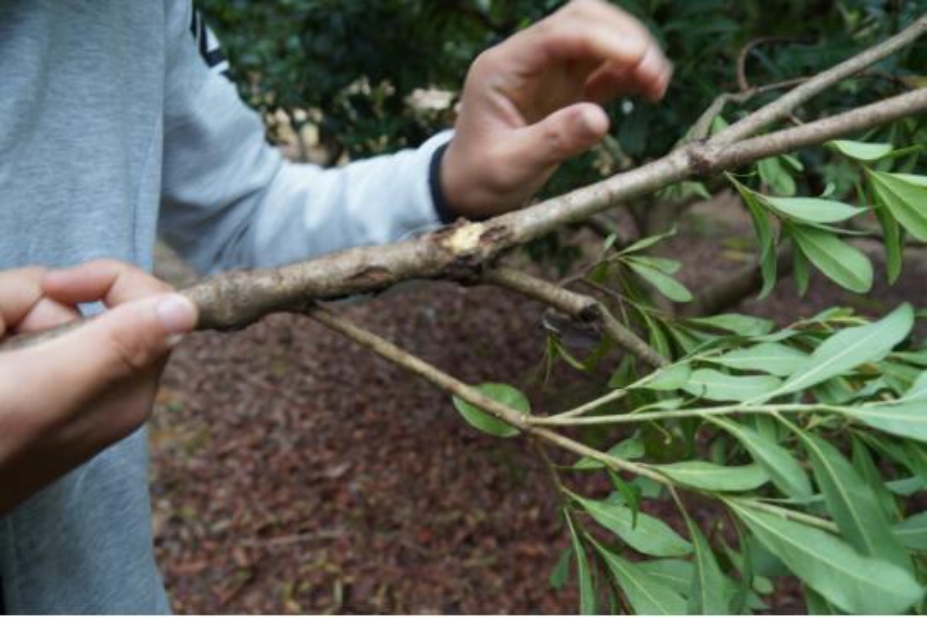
Lengthwise, the thin branch located at (516, 415) comes in at around 14 inches.
The camera is separated from the ribbed cuff located at (437, 191) by 38 inches.
A straight line from the ribbed cuff located at (437, 191) to the thin branch located at (516, 415) would be 11 inches long.
From the camera's viewpoint, the closer of the thin branch located at (516, 415) and the tree branch located at (821, 84) is the thin branch.
The distance between the lens and the small twig located at (682, 415) is 28 inches.
